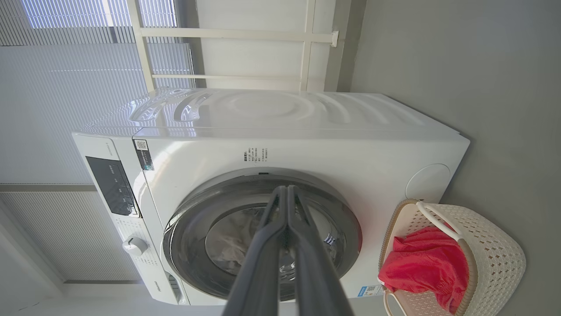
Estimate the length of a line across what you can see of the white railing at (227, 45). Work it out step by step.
True size ≈ 88.0 cm
Opposite edges: (136, 45), (336, 45)
Apparent size = 336 - 136 = 200 px
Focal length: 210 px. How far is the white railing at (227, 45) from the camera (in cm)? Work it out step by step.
Distance = focal length · true size / apparent size = 210 · 88.0 / 200 = 92.4 cm
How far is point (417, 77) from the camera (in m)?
0.579
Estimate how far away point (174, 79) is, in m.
1.039
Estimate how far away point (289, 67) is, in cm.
104.0
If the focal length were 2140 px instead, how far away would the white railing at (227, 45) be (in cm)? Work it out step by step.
Distance = focal length · true size / apparent size = 2140 · 88.0 / 200 = 941.6 cm
